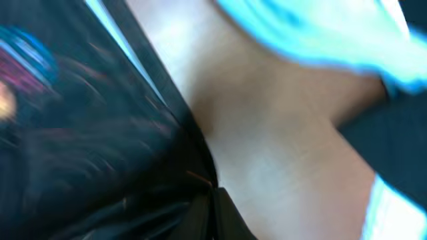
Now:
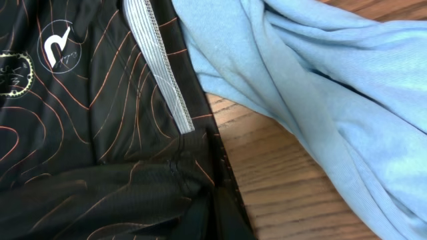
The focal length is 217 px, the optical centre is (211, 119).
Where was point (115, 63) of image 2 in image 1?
out of view
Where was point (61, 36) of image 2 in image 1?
out of view
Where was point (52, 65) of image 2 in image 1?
out of view
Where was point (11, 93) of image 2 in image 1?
out of view
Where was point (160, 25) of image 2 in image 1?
out of view
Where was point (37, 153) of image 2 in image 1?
out of view
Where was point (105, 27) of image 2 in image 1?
out of view
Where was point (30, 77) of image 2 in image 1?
out of view
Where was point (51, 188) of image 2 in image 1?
out of view
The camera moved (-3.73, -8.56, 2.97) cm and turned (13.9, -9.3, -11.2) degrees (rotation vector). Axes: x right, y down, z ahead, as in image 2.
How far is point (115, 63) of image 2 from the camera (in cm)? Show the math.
Match in image 1: out of view, so can't triangulate
Estimated depth ~ 16.7 cm
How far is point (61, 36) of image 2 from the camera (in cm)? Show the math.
Match in image 1: out of view, so can't triangulate
Estimated depth ~ 17.1 cm
